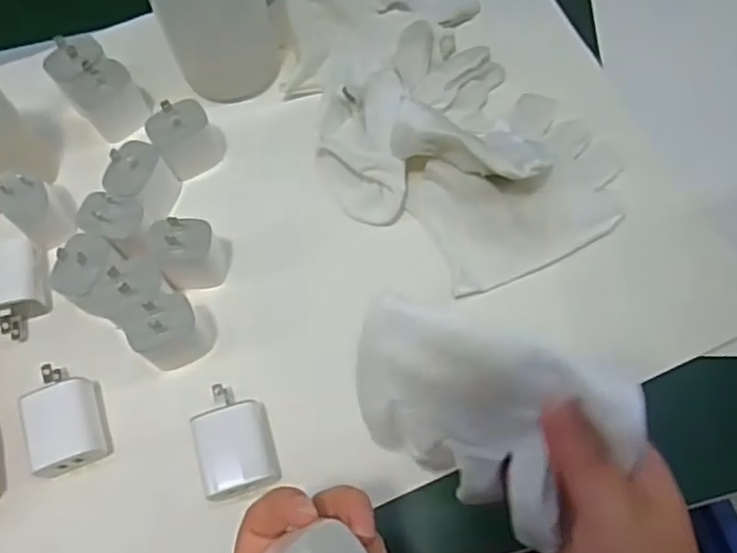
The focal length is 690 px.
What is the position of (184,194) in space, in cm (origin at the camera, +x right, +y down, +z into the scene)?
(-13.2, -6.0, 49.4)

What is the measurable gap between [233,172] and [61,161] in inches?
5.06

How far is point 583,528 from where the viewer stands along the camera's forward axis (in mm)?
279

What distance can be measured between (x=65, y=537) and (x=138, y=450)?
0.207ft

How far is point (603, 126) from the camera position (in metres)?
0.49

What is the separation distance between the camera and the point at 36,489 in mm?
432

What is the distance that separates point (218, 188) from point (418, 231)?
149mm

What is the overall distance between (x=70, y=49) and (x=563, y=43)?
0.36 meters

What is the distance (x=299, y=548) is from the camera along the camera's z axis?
0.26 metres

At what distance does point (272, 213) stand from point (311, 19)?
5.94 inches

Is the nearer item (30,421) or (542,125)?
(30,421)

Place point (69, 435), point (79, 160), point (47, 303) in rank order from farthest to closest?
point (79, 160)
point (47, 303)
point (69, 435)

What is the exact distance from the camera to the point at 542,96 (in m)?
0.51

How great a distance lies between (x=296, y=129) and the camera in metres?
0.51

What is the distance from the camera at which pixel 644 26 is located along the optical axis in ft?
1.76

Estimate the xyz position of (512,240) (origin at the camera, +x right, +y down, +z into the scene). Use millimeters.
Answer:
(98, -25, 466)

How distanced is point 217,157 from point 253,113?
0.143 ft

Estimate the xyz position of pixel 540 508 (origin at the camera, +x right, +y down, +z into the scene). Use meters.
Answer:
(0.074, 0.098, 0.298)

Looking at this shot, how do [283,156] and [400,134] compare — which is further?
[283,156]

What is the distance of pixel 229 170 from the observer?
0.50 m

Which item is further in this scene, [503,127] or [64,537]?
[503,127]

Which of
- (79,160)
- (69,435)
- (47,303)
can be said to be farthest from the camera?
(79,160)

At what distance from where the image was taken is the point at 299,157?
0.50 metres
